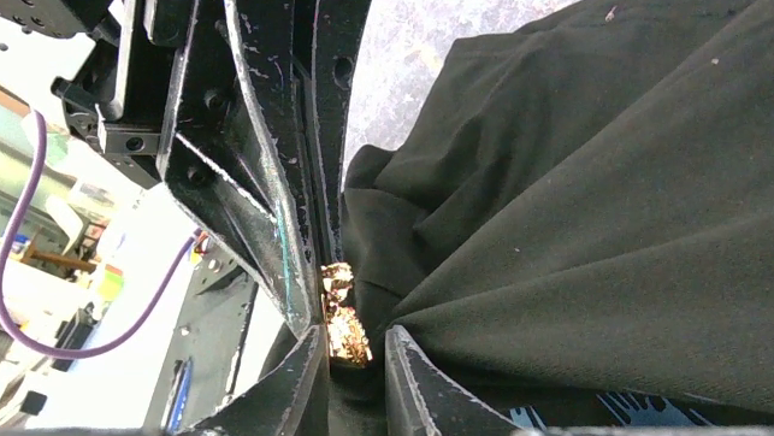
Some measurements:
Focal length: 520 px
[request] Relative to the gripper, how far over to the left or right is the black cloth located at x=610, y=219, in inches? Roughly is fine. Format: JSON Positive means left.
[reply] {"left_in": -3}
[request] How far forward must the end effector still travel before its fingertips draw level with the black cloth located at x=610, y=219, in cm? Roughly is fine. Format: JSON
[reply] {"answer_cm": 3}
